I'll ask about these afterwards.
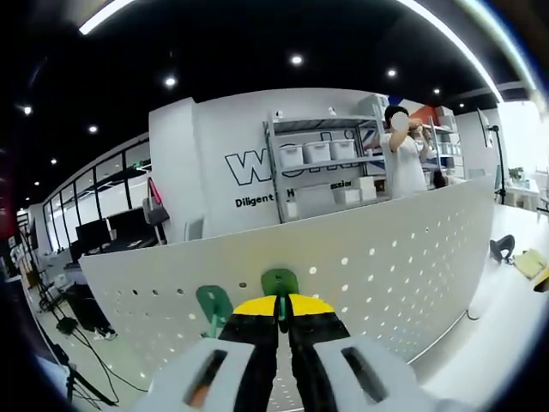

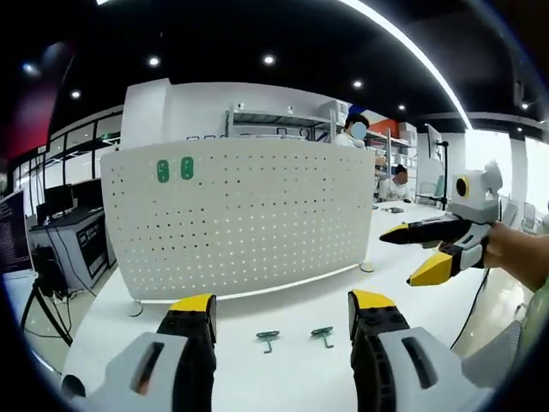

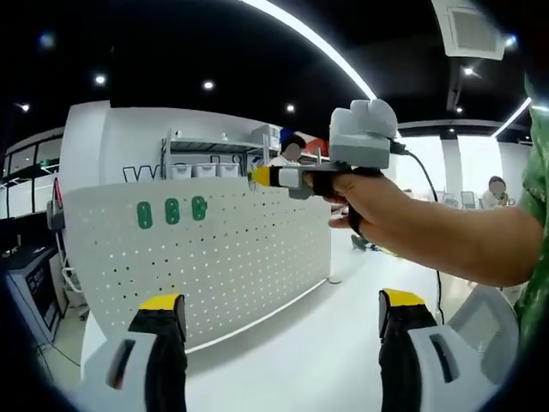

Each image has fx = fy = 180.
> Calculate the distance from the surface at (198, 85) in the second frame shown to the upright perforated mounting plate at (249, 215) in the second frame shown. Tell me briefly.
About 2.940 m, straight-line.
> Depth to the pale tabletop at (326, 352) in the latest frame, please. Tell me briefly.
About 0.289 m.
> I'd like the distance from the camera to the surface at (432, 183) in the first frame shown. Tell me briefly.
I'd say 2.350 m.
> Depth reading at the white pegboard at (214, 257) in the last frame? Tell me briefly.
0.336 m.
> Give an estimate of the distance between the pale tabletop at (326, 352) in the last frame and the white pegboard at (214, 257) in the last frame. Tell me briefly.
Roughly 0.312 m in a straight line.
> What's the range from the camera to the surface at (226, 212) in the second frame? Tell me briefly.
Approximately 0.364 m.
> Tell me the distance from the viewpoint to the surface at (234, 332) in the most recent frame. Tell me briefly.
The surface at (234, 332) in the most recent frame sits about 0.364 m away.
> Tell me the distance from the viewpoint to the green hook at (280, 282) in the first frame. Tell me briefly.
The green hook at (280, 282) in the first frame sits about 0.117 m away.
